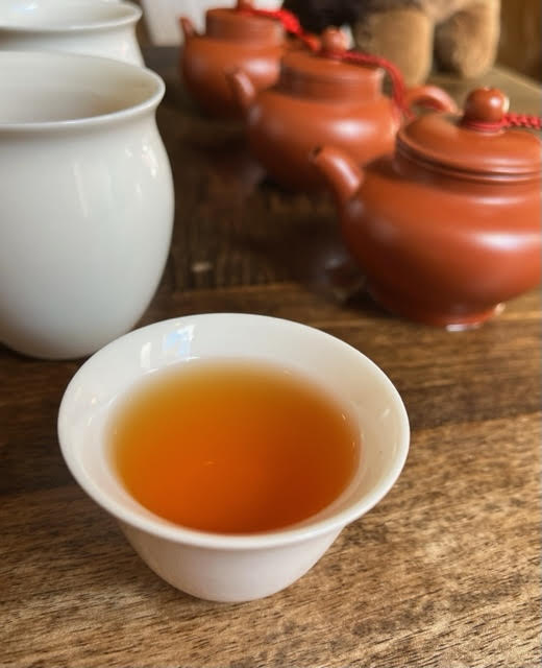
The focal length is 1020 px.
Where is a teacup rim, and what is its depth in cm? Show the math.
Pixel: (239, 538)
Opposite edges: (67, 466), (398, 472)
Apparent size = √((398 − 67)² + (472 − 466)²) = 331 px
Actual size ≈ 6.6 cm
Distance from the camera = focal length × actual size ÷ apparent size = 1020 × 6.6 ÷ 331 = 20.3 cm
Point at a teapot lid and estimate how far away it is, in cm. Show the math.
Pixel: (473, 140)
Opposite edges: (398, 133), (540, 146)
Apparent size = √((540 − 398)² + (146 − 133)²) = 143 px
Actual size ≈ 4.1 cm
Distance from the camera = focal length × actual size ÷ apparent size = 1020 × 4.1 ÷ 143 = 29.2 cm
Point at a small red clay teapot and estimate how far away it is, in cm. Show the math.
Pixel: (322, 112)
Opposite edges: (247, 126), (443, 91)
Apparent size = √((443 − 247)² + (126 − 91)²) = 199 px
Actual size ≈ 7.1 cm
Distance from the camera = focal length × actual size ÷ apparent size = 1020 × 7.1 ÷ 199 = 36.4 cm
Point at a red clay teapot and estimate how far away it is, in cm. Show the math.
Pixel: (444, 214)
Opposite edges: (398, 312), (500, 93)
Apparent size = √((500 − 398)² + (312 − 93)²) = 242 px
Actual size ≈ 7.0 cm
Distance from the camera = focal length × actual size ÷ apparent size = 1020 × 7.0 ÷ 242 = 29.5 cm
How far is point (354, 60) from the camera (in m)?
0.365
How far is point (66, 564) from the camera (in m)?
0.233
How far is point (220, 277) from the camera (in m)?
0.326
